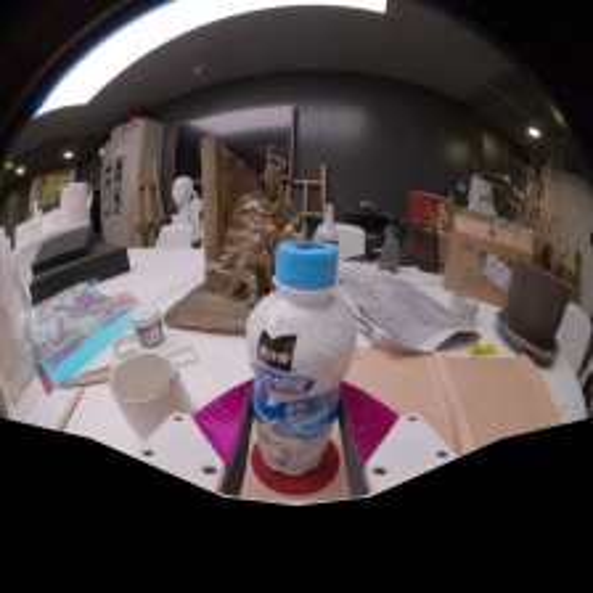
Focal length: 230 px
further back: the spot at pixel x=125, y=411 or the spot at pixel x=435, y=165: the spot at pixel x=435, y=165
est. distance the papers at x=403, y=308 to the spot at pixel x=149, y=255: 1162mm
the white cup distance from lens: 215mm
